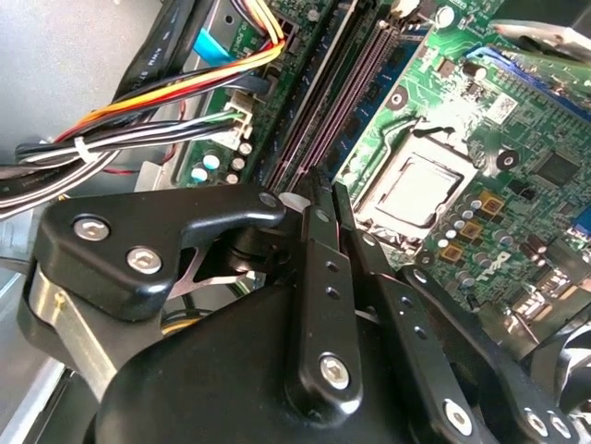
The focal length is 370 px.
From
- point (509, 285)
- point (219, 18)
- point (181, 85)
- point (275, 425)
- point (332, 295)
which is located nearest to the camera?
point (275, 425)

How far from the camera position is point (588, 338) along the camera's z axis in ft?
0.625

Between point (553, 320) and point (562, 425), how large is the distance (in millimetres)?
194

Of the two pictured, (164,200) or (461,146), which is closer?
(164,200)

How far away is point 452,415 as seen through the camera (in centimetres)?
6.7

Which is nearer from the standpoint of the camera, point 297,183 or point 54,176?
point 54,176

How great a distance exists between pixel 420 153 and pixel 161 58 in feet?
0.429

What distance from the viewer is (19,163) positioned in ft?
0.409

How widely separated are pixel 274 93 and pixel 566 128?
153 millimetres

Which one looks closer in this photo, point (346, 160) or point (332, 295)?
point (332, 295)

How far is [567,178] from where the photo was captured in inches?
8.01

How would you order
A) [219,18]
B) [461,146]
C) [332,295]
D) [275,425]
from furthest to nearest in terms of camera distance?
[461,146], [219,18], [332,295], [275,425]

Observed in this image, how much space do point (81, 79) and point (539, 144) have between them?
23.9cm

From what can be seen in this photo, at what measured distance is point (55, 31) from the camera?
167mm

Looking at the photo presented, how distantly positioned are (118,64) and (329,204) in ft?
0.416

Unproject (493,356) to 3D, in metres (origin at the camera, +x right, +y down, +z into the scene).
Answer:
(0.053, 0.036, 0.096)

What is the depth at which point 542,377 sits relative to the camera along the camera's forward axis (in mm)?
198

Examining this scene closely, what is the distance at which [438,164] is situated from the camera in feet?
0.628

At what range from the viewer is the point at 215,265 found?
11.5cm

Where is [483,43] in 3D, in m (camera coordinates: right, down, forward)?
(0.086, -0.080, 0.165)

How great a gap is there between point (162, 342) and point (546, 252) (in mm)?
242

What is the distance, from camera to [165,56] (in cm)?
11.6

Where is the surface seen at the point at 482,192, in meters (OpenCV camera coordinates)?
(0.106, -0.015, 0.205)
